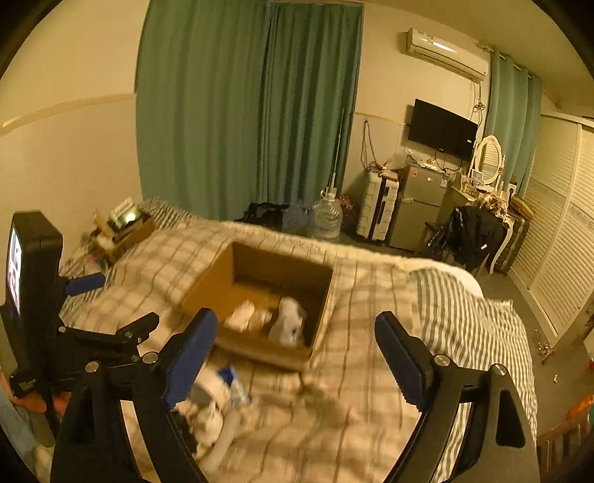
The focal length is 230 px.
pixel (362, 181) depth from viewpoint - 214 cm
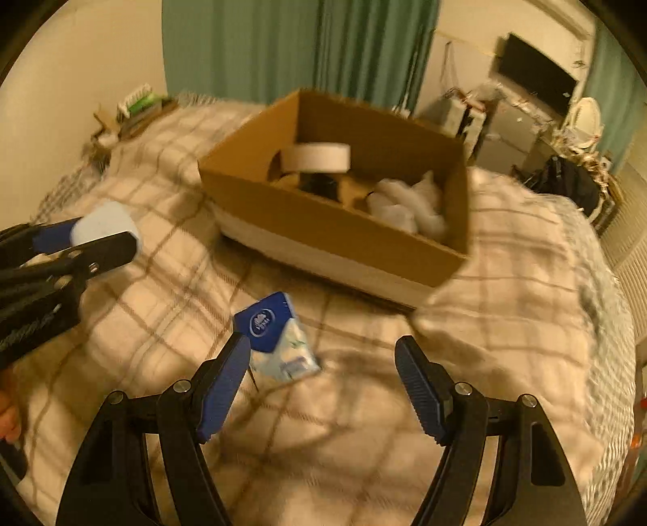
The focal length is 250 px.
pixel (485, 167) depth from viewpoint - 144 cm
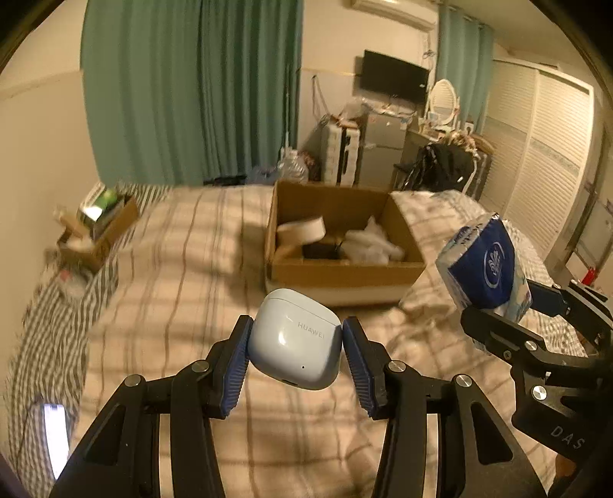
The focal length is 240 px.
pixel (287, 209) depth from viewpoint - 42 cm
